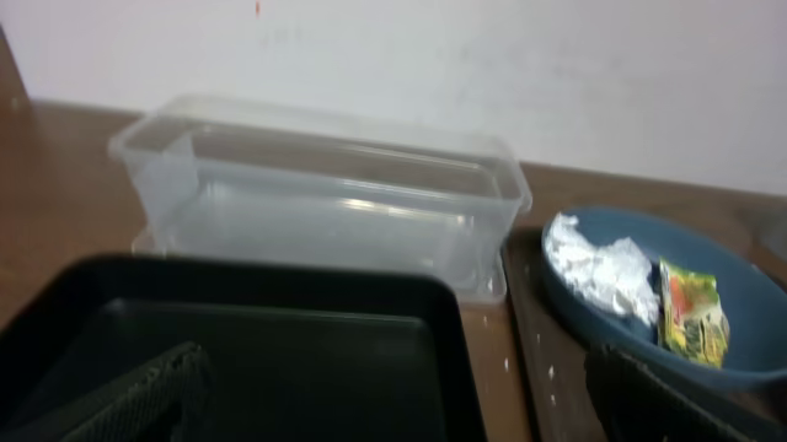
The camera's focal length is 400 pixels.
[INFO] the yellow-green snack wrapper lateral offset: 249 mm right.
[INFO] gripper advance to level with the black tray located at (335,348): 150 mm.
[INFO] gripper lateral delta to the black tray located at (335,348): 45 mm left.
